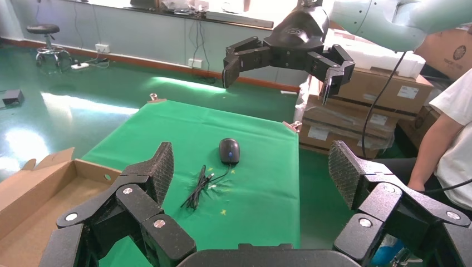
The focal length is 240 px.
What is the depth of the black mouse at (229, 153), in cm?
72.0
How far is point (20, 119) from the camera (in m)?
2.071
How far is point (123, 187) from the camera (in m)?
0.107
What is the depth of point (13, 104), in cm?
227.9
